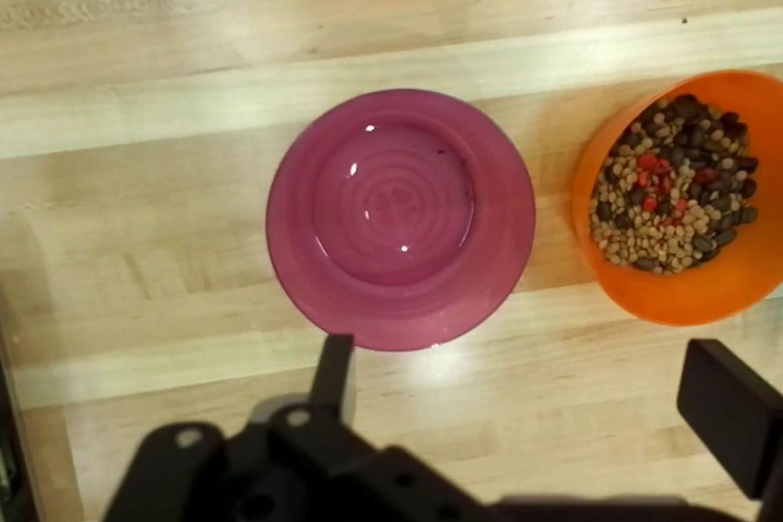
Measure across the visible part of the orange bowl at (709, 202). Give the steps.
Actual span ≈ 11.3 cm
Opposite edges: (658, 95), (757, 302)
Span in the image = √((757 − 658)² + (302 − 95)²) = 229 px
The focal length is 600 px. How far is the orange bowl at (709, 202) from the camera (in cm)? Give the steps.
Depth = focal length × actual span ÷ span in the image = 600 × 11.3 ÷ 229 = 29.6 cm
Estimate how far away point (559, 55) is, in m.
0.291
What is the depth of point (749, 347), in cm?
36.4
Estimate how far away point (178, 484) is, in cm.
9.3
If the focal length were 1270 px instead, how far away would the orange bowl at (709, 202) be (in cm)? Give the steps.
Depth = focal length × actual span ÷ span in the image = 1270 × 11.3 ÷ 229 = 62.7 cm
